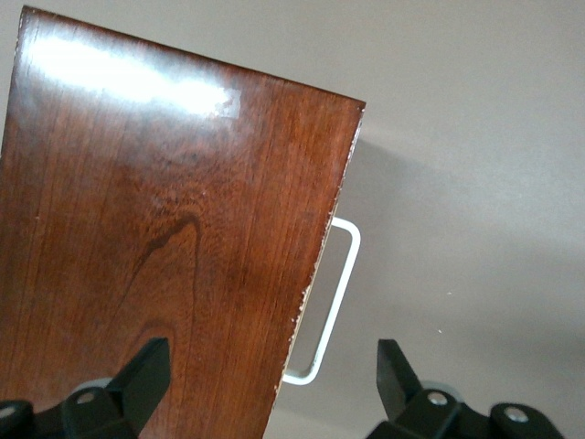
Input: How far is the spot at [174, 34] from me, looking through this camera? A rough figure will do.
Output: About 0.46 meters.
Input: How far from the camera would you say the spot at [261, 222] is? A rough figure will do.
Output: About 0.27 meters.
Input: Tell me the distance from the viewpoint to the spot at [377, 37]. A rough figure will do.
Output: About 0.44 meters.
Input: Depth estimate for the spot at [150, 58], please. A rough figure will do.
Output: About 0.25 meters.
Input: How far is the spot at [145, 247] from where the picture was taken? A rough figure will do.
Output: About 0.27 meters.
Input: Distance between the spot at [174, 34] and the spot at [377, 37] please
A rough figure will do.
Output: About 0.26 meters.
Input: does the spot at [13, 268] sit further than 0.4 meters away from the lens
True or false?
Output: False.
Input: how far is the spot at [145, 247] from the spot at [13, 268] in real life
A rough figure will do.
Output: About 0.11 meters.
